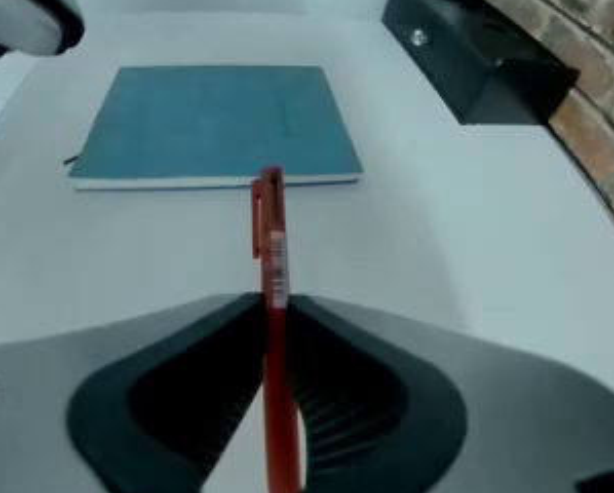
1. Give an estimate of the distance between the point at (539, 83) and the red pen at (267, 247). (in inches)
12.9 inches.
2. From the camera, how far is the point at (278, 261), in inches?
5.3 inches.
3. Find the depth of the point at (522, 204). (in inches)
9.9 inches.
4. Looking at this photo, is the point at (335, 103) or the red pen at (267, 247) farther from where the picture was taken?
The point at (335, 103).
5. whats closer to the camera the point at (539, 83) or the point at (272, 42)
The point at (539, 83).
